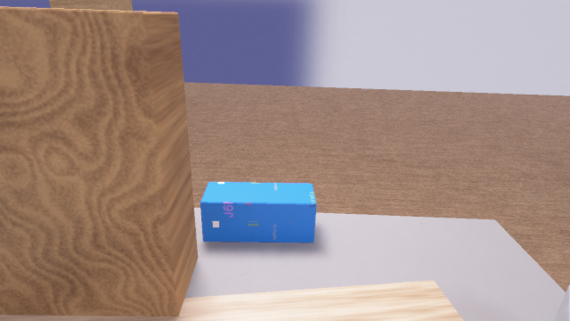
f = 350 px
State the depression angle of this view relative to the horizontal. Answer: 23 deg
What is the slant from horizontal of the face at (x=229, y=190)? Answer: 0 deg
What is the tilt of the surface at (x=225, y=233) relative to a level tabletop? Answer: 90 deg
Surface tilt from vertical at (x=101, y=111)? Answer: 0 deg
